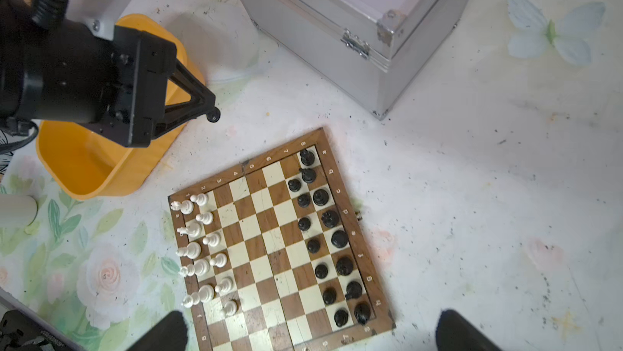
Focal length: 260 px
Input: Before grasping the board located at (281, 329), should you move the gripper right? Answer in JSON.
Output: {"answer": false}
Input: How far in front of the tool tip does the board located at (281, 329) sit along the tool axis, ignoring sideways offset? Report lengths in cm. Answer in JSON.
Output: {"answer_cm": 13.7}
